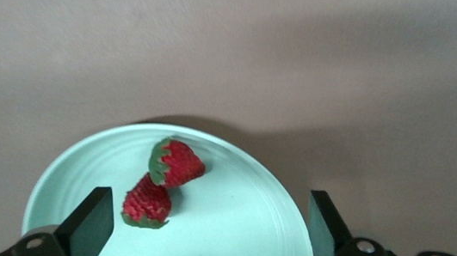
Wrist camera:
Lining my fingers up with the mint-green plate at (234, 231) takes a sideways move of 1 cm right.
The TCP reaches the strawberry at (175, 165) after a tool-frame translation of 3 cm left, 1 cm up and 4 cm forward.
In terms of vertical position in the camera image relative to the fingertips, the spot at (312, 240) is further down.
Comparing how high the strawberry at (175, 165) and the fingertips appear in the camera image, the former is higher.
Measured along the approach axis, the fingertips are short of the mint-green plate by 7 cm.
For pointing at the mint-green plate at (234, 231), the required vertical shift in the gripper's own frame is down.
